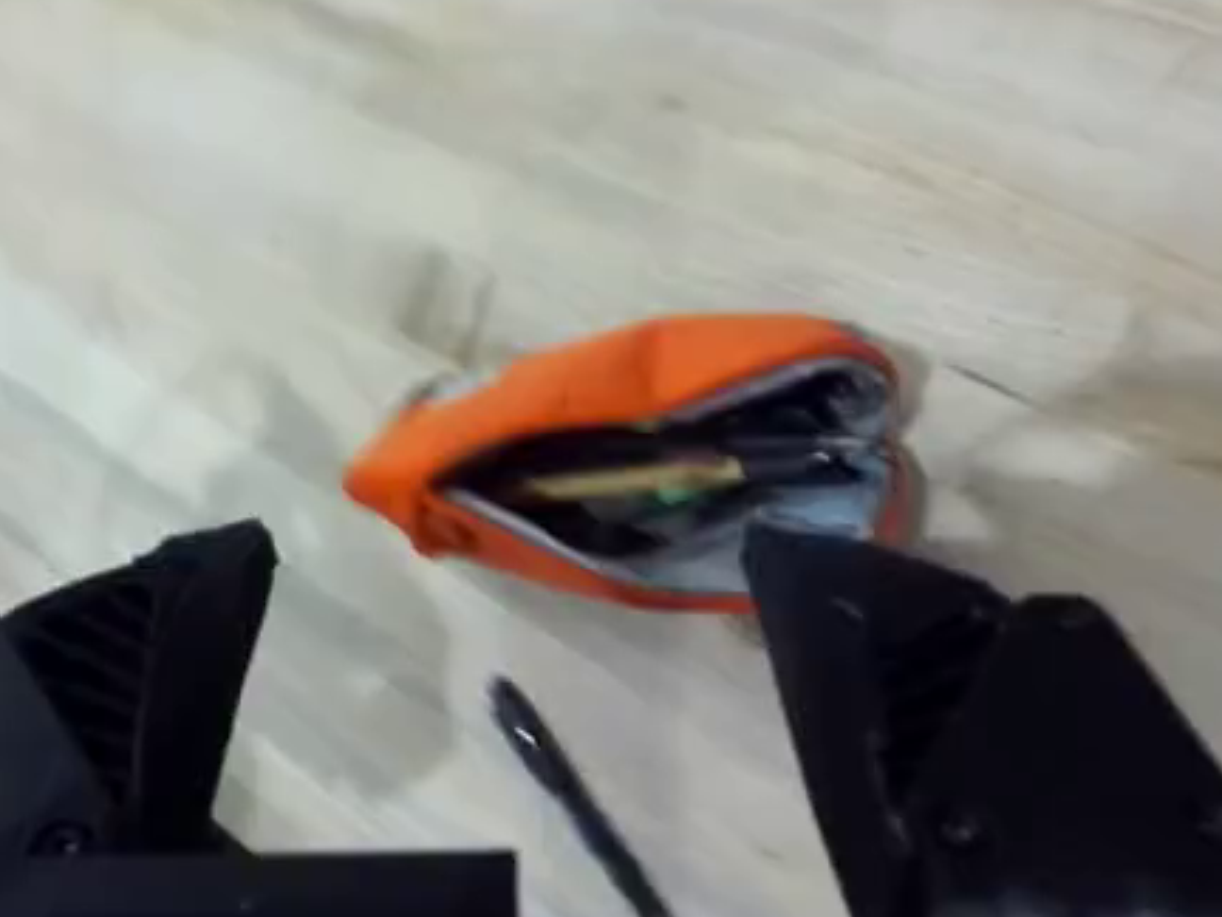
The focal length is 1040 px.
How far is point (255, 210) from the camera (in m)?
0.552
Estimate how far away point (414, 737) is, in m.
0.511
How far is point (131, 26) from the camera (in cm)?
59.2
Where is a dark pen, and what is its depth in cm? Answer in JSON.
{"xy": [536, 745], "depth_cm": 47.3}
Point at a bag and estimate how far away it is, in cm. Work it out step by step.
Pixel: (586, 474)
Edge pixels: (355, 462), (912, 462)
Size in pixels = 912 - 355 = 557 px
Actual size ≈ 21.8 cm
Depth = focal length · actual size / size in pixels = 1040 · 21.8 / 557 = 40.7 cm
